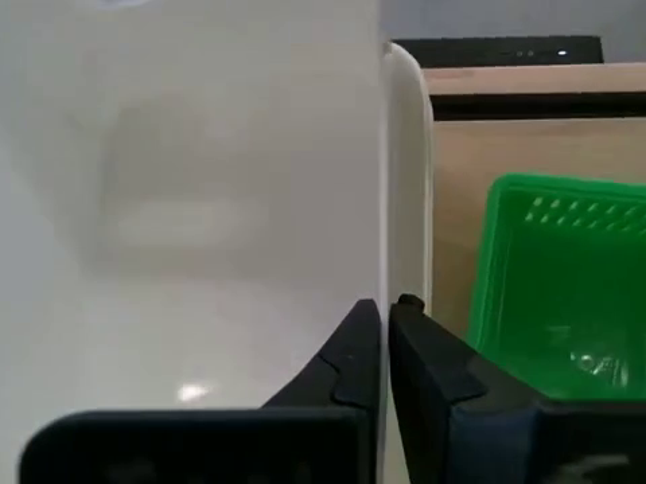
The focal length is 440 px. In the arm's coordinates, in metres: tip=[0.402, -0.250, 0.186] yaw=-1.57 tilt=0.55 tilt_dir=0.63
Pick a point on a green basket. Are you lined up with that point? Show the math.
Green basket: pixel (619, 300)
Spot straight below the gripper: (447, 294)
Error right in the image ≈ 0.085 m
Error up in the image ≈ -0.001 m
Image right, in the arm's axes = (cos(yaw), sin(yaw)) = (cos(-1.57), sin(-1.57)) = (0.001, -1.000)
Image up, in the arm's axes = (-sin(yaw), cos(yaw)) = (1.000, 0.001)
Move = error right * image right + error up * image up = 0.085 * (0.001, -1.000) + (-0.001) * (1.000, 0.001) = (-0.001, -0.085) m
Goal = tip + move = (0.402, -0.250) + (-0.001, -0.085) = (0.401, -0.335) m
Distance to move = sqrt((-0.001)^2 + (-0.085)^2) = 0.085 m
Lined up (within 0.02 m)? 0.085 >= 0.02, so no
